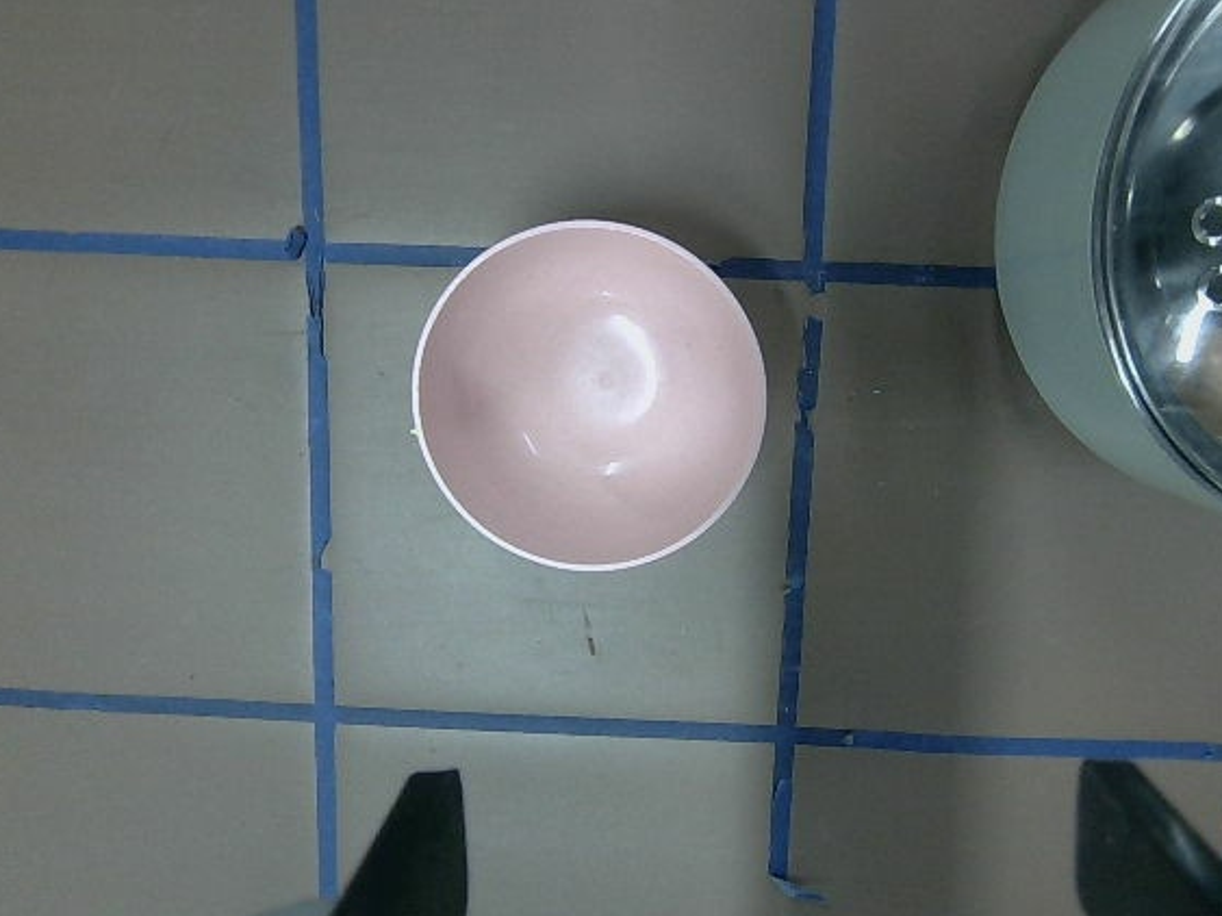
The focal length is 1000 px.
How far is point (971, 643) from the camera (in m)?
0.510
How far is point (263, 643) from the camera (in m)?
0.518
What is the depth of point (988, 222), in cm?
47.5
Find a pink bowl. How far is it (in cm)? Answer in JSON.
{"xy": [589, 376], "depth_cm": 48.1}
